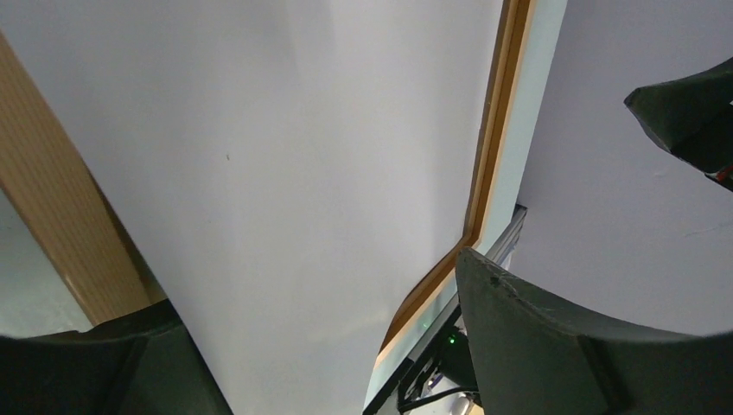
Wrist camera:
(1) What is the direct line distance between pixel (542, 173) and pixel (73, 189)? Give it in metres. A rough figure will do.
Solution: 0.65
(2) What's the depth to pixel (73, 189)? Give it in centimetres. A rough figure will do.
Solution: 10
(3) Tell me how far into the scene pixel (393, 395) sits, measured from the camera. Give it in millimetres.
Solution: 429
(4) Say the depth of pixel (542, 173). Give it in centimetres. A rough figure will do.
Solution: 63
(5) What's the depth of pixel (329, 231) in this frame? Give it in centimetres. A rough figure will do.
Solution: 21
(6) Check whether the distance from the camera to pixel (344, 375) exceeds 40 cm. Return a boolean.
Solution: False
